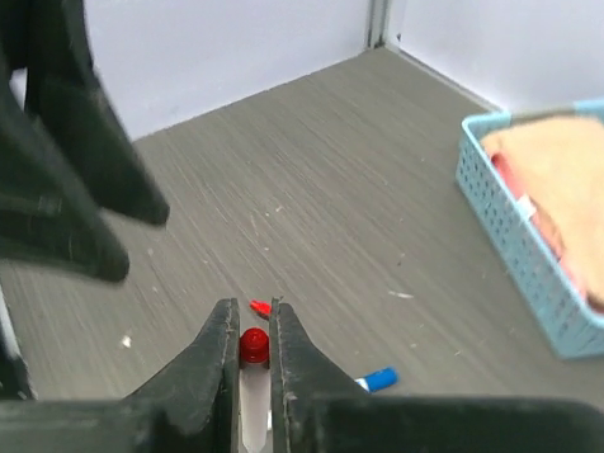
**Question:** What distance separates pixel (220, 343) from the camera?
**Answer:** Approximately 0.104 metres.

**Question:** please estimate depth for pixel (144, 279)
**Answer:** Approximately 0.552 metres.

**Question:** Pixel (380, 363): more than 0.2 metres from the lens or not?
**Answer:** Yes.

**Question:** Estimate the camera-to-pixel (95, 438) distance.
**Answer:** Approximately 0.031 metres.

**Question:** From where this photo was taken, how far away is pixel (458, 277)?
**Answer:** Approximately 0.557 metres.

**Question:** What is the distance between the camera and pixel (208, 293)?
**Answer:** Approximately 0.540 metres.

